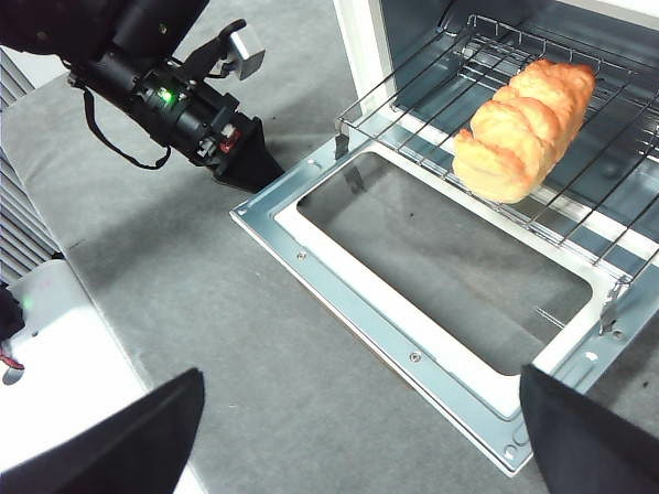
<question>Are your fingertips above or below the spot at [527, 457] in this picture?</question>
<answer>above</answer>
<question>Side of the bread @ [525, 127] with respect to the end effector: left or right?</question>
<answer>right</answer>
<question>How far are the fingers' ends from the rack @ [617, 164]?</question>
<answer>0.357 metres</answer>
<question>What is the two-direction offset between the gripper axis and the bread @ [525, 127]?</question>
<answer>right: 0.096 metres, then up: 0.041 metres</answer>
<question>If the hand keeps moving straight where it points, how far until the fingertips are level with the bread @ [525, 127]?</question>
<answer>0.198 metres</answer>
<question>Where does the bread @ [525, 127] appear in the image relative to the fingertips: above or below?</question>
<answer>above</answer>
